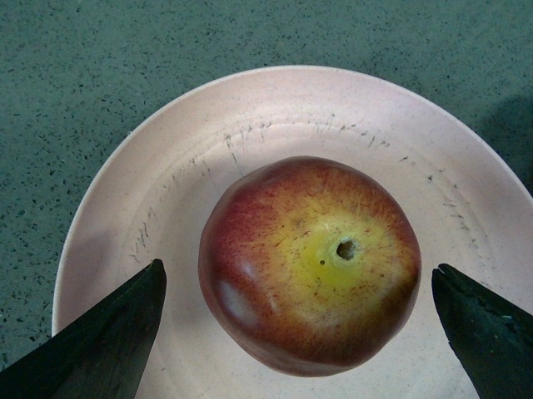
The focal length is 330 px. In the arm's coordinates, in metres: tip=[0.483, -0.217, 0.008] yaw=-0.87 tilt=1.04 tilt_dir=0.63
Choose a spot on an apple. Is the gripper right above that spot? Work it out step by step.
Apple: at (310, 253)
Where the gripper would land: (295, 274)
Gap right in the picture ~ 0.002 m
Gap up in the picture ~ 0.004 m
Picture right, in the arm's axes = (cos(yaw), sin(yaw)) = (cos(-0.87), sin(-0.87)) = (0.645, -0.764)
Picture up, in the arm's axes = (-sin(yaw), cos(yaw)) = (0.764, 0.645)
Move = gap right * picture right + gap up * picture up = 0.002 * (0.645, -0.764) + 0.004 * (0.764, 0.645) = (0.004, 0.001) m
Goal = tip + move = (0.483, -0.217) + (0.004, 0.001) = (0.487, -0.216) m
Distance to move = sqrt(0.004**2 + 0.001**2) = 0.004 m
Lined up (within 0.02 m)? 0.004 < 0.02, so yes
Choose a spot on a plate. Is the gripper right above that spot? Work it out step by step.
Plate: at (146, 205)
Where the gripper would land: (295, 274)
Gap right in the picture ~ -0.061 m
Gap up in the picture ~ 0.046 m
Picture right, in the arm's axes = (cos(yaw), sin(yaw)) = (cos(-0.87), sin(-0.87)) = (0.645, -0.764)
Picture up, in the arm's axes = (-sin(yaw), cos(yaw)) = (0.764, 0.645)
Move = gap right * picture right + gap up * picture up = -0.061 * (0.645, -0.764) + 0.046 * (0.764, 0.645) = (-0.004, 0.076) m
Goal = tip + move = (0.483, -0.217) + (-0.004, 0.076) = (0.479, -0.141) m
Distance to move = sqrt((-0.004)**2 + 0.076**2) = 0.076 m
Lined up (within 0.02 m)? 0.076 >= 0.02, so no
